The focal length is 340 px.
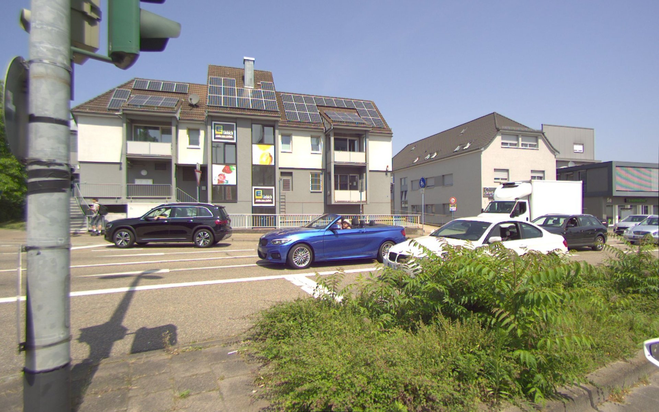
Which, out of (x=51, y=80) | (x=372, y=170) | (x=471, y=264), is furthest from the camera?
(x=372, y=170)

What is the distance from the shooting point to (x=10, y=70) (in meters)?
1.96

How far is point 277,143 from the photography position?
27.6 m

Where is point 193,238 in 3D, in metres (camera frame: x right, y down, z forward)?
(-5.26, 1.10, 12.82)

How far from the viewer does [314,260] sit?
8.80m

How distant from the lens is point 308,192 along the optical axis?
93.2ft

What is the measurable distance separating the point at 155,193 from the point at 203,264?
19263mm

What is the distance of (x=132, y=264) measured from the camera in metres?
8.27

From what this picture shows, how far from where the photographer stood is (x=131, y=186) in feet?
80.0

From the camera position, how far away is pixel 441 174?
39.8 meters

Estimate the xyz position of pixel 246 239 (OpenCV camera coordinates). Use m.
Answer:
(-3.89, 1.36, 15.30)

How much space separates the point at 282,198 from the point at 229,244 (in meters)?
14.8

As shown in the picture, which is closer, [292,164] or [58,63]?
[58,63]

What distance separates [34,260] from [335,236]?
7659 millimetres

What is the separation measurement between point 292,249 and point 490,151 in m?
31.6

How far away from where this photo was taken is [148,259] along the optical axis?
9.30 metres

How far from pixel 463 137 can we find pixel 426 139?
1024cm

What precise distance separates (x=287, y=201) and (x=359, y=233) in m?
19.2

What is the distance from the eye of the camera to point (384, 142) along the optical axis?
30467mm

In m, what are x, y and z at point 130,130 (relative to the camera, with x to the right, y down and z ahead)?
(-14.62, -5.39, 24.47)

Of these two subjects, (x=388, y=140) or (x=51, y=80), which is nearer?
(x=51, y=80)

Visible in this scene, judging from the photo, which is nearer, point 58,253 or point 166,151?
point 58,253

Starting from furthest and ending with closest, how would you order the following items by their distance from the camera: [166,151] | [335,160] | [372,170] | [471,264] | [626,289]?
1. [372,170]
2. [335,160]
3. [166,151]
4. [626,289]
5. [471,264]
